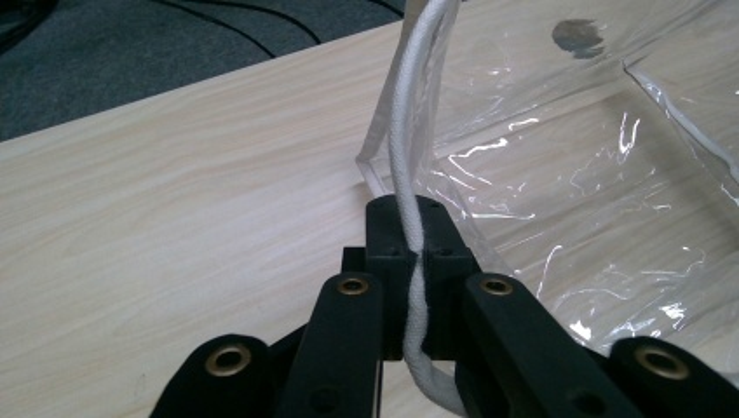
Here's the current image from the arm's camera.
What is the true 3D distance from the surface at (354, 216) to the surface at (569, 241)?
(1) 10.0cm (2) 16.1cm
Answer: (2)
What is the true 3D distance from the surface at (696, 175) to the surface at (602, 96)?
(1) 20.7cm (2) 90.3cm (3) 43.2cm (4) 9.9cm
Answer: (4)
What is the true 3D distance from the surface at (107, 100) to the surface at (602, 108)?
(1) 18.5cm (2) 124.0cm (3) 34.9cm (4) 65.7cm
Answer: (2)
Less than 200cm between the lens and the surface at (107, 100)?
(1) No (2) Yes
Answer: (2)
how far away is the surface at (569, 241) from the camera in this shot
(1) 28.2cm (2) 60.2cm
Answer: (1)
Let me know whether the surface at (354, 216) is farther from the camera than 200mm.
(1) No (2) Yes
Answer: (2)
